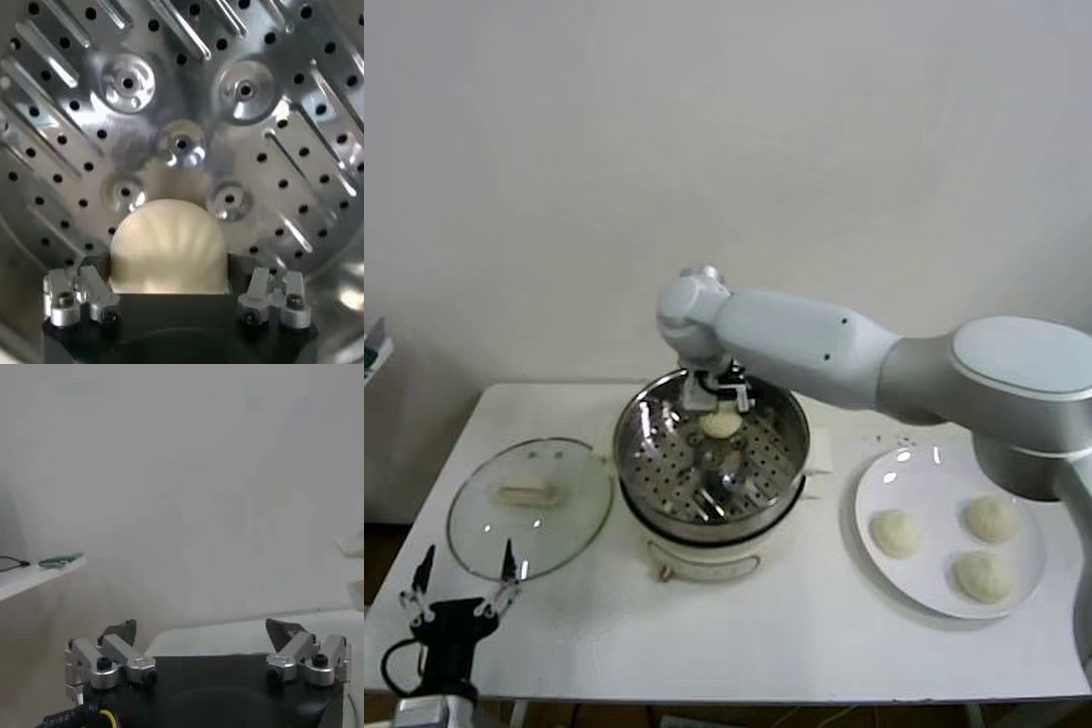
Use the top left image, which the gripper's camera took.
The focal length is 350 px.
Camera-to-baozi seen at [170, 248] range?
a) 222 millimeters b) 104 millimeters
a
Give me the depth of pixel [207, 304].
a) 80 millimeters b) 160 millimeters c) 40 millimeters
b
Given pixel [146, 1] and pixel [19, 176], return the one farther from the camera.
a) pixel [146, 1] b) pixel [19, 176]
b
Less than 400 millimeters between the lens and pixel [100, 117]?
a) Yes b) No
a
